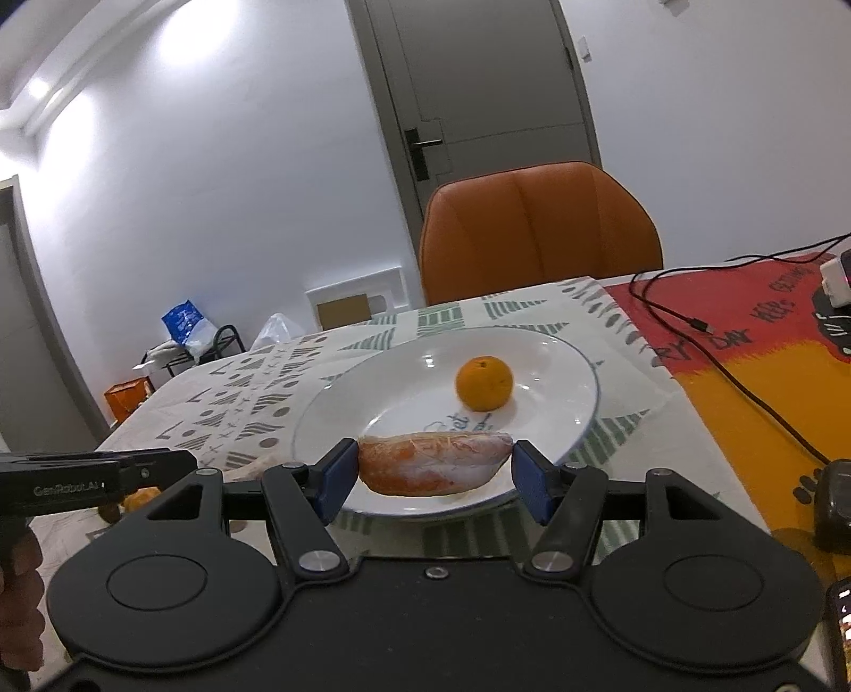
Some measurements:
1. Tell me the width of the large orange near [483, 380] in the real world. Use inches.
1.7 inches
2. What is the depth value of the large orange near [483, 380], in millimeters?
281 millimeters
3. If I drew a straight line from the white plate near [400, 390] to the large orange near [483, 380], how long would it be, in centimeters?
8.2 centimeters
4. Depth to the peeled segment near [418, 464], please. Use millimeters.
125 millimeters
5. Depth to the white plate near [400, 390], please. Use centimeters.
33.1 centimeters
